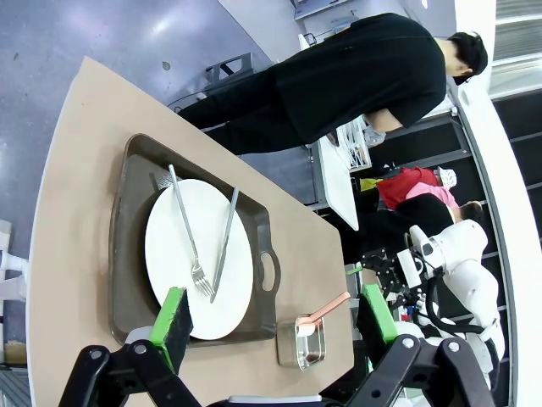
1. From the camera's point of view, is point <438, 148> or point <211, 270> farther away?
point <438, 148>
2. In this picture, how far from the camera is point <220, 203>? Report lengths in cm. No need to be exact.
55 cm
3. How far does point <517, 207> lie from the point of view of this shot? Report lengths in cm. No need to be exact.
275 cm
